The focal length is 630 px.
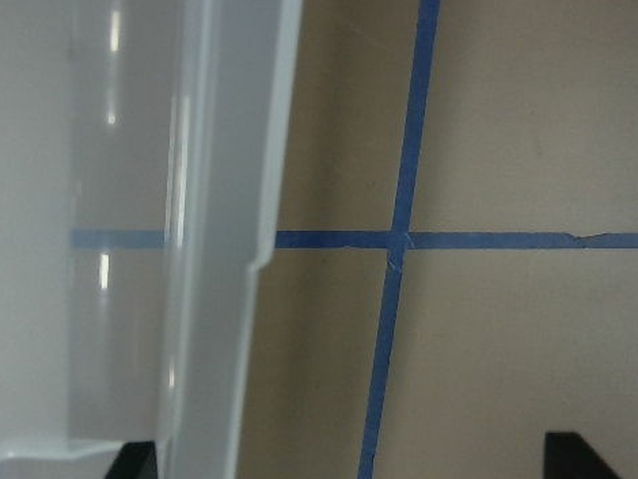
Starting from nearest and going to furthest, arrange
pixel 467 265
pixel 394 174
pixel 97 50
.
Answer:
pixel 97 50, pixel 394 174, pixel 467 265

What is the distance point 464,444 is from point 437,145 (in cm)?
20.1

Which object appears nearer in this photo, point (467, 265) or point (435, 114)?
point (435, 114)

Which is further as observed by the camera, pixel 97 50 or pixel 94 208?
pixel 94 208

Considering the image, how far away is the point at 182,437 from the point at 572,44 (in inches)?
11.92

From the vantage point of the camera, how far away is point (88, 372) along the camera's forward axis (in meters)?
0.339

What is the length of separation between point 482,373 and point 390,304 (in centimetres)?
8.2

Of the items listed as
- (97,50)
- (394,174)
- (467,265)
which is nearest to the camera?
(97,50)

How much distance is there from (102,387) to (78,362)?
0.020 m

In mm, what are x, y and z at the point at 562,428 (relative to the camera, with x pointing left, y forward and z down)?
(-161, 424, 124)

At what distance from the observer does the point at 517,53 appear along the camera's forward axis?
322 millimetres

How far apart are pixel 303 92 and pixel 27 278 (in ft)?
0.543

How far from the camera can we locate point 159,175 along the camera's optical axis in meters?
0.307

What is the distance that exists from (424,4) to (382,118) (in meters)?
0.058

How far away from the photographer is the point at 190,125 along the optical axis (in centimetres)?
30.1

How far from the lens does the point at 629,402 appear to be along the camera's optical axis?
0.428m

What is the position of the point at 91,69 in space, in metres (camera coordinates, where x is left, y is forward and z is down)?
(0.103, 0.283, -0.077)

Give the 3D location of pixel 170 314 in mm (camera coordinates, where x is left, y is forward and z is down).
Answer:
(79, 336, 40)

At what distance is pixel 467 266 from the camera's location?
36.3cm

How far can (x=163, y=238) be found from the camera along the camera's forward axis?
1.048 ft

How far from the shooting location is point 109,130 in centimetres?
29.4

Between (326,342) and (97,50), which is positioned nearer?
(97,50)

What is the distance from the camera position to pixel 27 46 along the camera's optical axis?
0.897 feet
